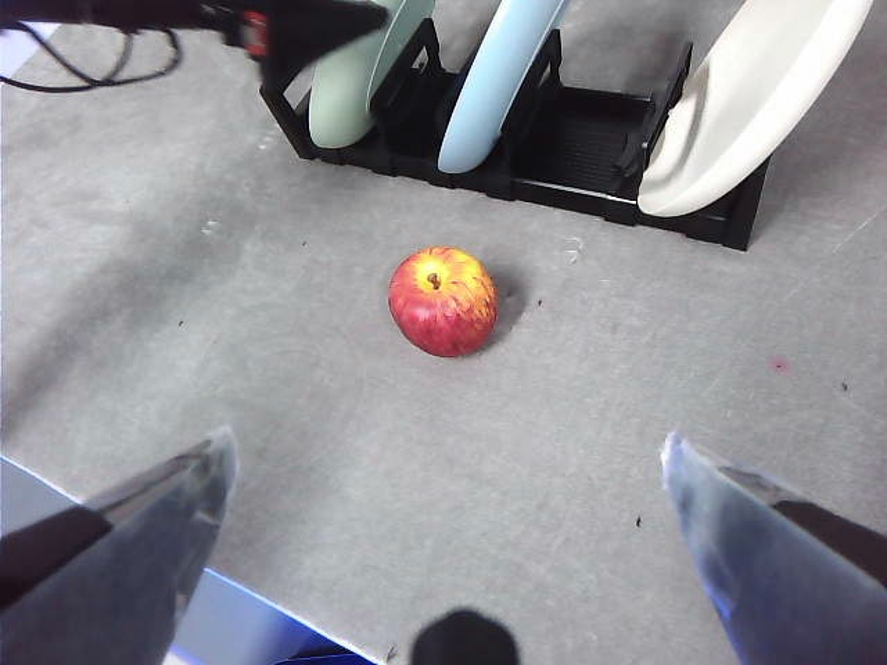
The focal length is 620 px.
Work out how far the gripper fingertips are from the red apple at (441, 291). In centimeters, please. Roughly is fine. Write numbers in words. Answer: Twenty-seven centimetres
